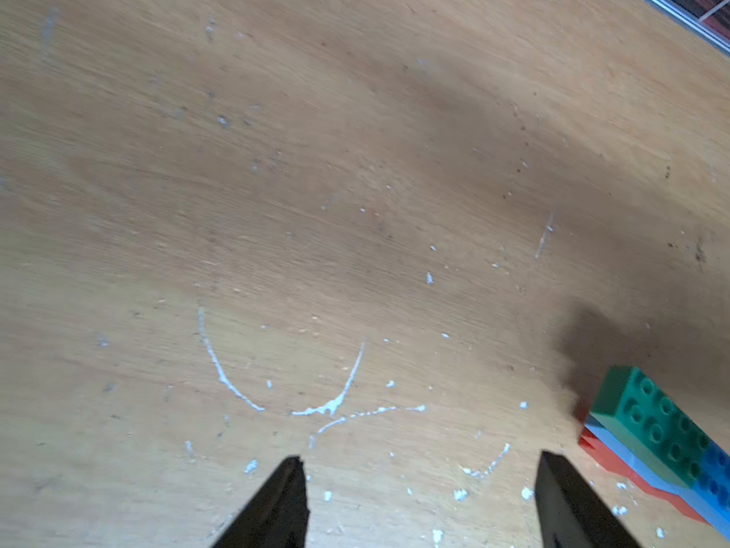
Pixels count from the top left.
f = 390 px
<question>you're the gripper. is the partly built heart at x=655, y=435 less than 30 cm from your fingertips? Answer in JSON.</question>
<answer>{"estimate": true}</answer>
